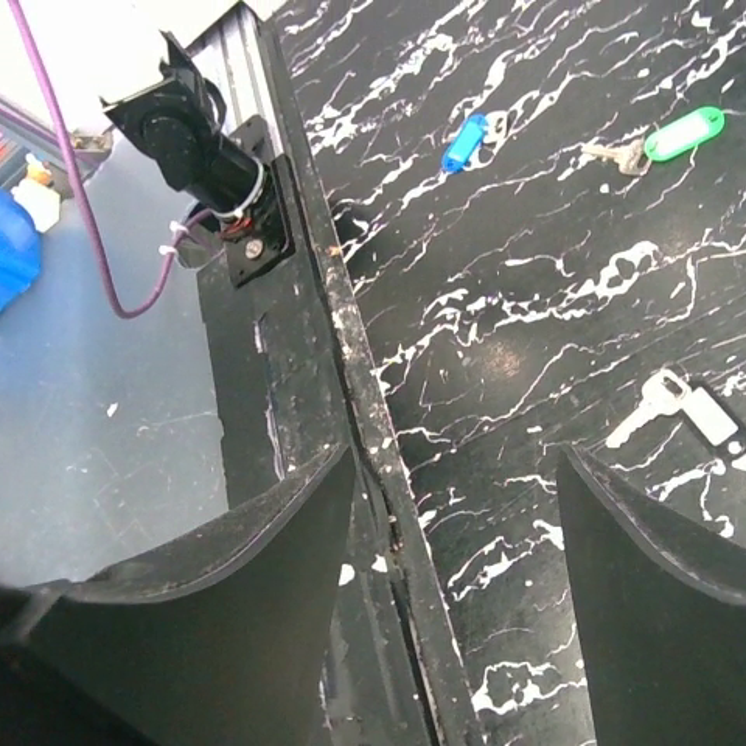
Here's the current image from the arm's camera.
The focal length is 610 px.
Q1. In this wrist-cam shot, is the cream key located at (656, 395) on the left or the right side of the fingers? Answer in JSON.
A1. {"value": "right"}

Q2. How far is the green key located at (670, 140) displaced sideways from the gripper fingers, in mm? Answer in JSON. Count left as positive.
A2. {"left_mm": -131}

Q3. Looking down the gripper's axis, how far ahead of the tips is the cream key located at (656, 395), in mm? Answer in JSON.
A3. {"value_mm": 127}

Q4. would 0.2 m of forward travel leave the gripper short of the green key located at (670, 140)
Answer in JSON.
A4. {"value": true}

